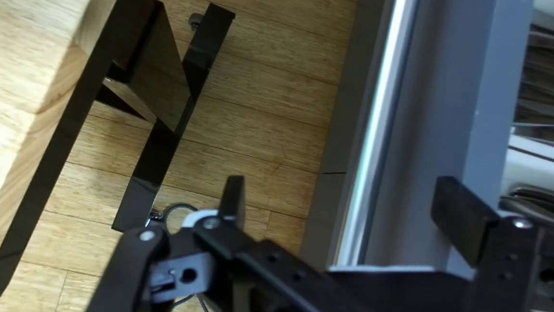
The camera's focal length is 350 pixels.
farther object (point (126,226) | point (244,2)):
point (244,2)
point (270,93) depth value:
102.6 cm
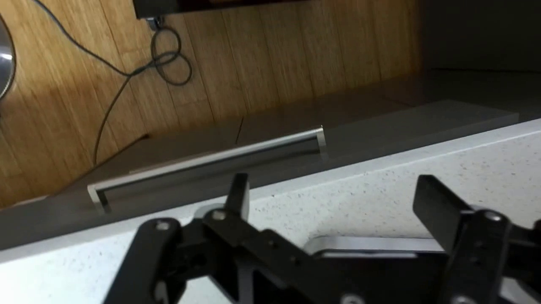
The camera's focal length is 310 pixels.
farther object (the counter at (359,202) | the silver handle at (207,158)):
the silver handle
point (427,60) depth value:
116.0 cm
